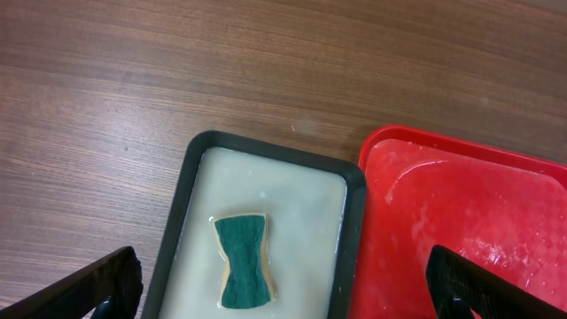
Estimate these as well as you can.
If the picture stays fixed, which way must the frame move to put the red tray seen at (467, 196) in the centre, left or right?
Right
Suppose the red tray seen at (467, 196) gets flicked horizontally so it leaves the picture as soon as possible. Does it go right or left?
Right
